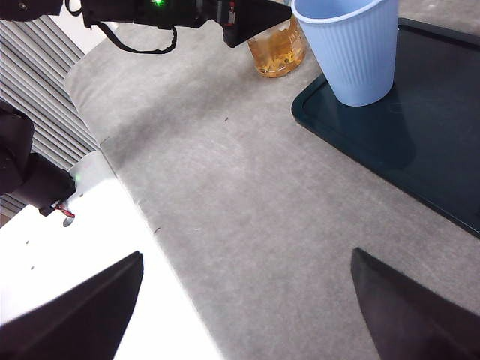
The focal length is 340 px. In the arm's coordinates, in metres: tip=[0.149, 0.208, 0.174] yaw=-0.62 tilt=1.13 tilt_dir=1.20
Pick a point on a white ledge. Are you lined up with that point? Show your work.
White ledge: pixel (91, 247)
Spot straight below the gripper: (348, 353)
Gap right in the image ≈ -0.269 m
Gap up in the image ≈ 0.135 m
Image right, in the arm's axes = (cos(yaw), sin(yaw)) = (cos(-0.62), sin(-0.62)) = (0.814, -0.581)
Image up, in the arm's axes = (-sin(yaw), cos(yaw)) = (0.581, 0.814)
Move = gap right × image right + gap up × image up = -0.269 × (0.814, -0.581) + 0.135 × (0.581, 0.814) = (-0.141, 0.266) m
New position = tip + move = (0.149, 0.208) + (-0.141, 0.266) = (0.008, 0.474) m
Length of the move = √((-0.141)² + 0.266²) = 0.301 m
Lined up (within 0.02 m)? 0.301 ≥ 0.02, so no
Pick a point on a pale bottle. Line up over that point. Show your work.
Pale bottle: pixel (276, 51)
Spot straight below the gripper: (348, 353)
Gap right in the image ≈ -0.011 m
Gap up in the image ≈ 0.303 m
Image right, in the arm's axes = (cos(yaw), sin(yaw)) = (cos(-0.62), sin(-0.62)) = (0.814, -0.581)
Image up, in the arm's axes = (-sin(yaw), cos(yaw)) = (0.581, 0.814)
Move = gap right × image right + gap up × image up = -0.011 × (0.814, -0.581) + 0.303 × (0.581, 0.814) = (0.167, 0.253) m
New position = tip + move = (0.149, 0.208) + (0.167, 0.253) = (0.316, 0.461) m
Length of the move = √(0.167² + 0.253²) = 0.303 m
Lined up to begin with (within 0.02 m)? 0.303 ≥ 0.02, so no
